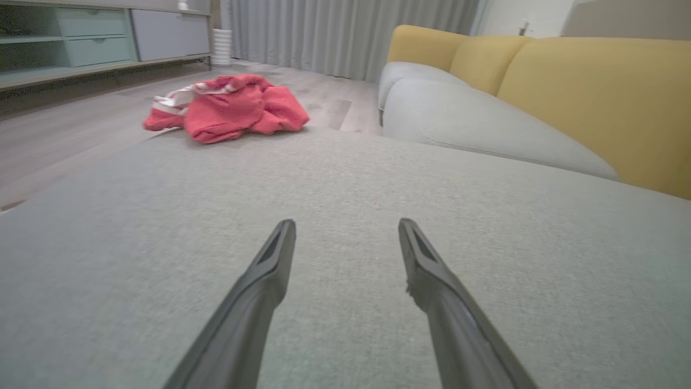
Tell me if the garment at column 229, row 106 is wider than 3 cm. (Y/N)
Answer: Y
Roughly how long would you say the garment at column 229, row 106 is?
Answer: Estimated 22.2 cm.
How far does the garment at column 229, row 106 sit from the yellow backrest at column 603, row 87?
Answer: About 110.8 cm apart.
